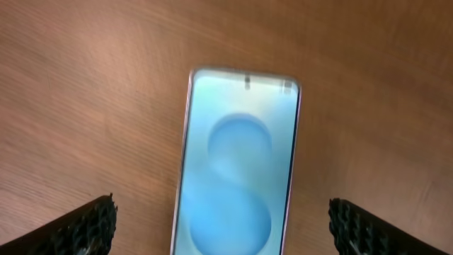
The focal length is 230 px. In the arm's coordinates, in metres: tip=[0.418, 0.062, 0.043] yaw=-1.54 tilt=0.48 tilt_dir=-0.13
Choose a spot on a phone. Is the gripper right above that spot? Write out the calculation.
Phone: pixel (244, 103)
Where the gripper would land: (218, 183)
Offset right in the image ≈ 0.016 m
Offset up in the image ≈ 0.051 m
Image right, in the arm's axes = (cos(yaw), sin(yaw)) = (cos(-1.54), sin(-1.54)) = (0.031, -1.000)
Image up, in the arm's axes = (-sin(yaw), cos(yaw)) = (1.000, 0.031)
Move = offset right × image right + offset up × image up = 0.016 × (0.031, -1.000) + 0.051 × (1.000, 0.031) = (0.051, -0.014) m
Target = tip + move = (0.418, 0.062) + (0.051, -0.014) = (0.469, 0.048) m
Distance to move = √(0.051² + (-0.014)²) = 0.053 m
Lined up (within 0.02 m)? 0.053 ≥ 0.02, so no
